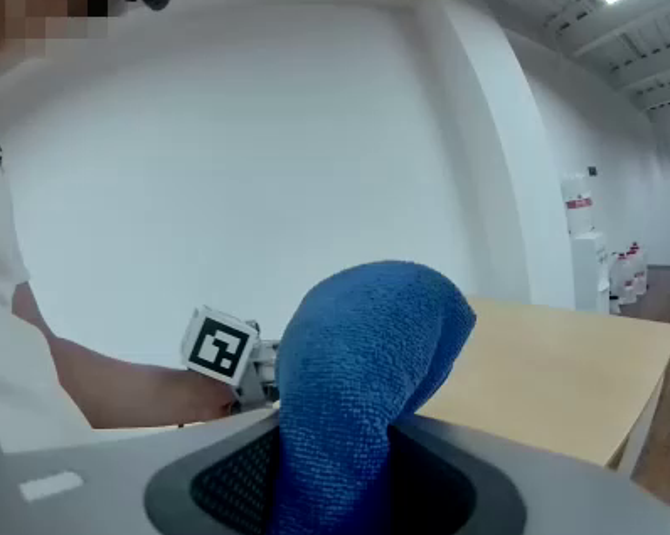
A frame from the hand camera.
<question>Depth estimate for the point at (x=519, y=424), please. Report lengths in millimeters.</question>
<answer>363</answer>
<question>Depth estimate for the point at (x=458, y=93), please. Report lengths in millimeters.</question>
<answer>1234</answer>
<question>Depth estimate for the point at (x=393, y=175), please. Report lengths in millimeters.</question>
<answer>1218</answer>
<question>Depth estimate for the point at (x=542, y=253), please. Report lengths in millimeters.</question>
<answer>1174</answer>
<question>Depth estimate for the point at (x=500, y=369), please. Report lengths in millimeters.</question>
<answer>552</answer>
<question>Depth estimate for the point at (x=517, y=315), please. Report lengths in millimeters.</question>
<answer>813</answer>
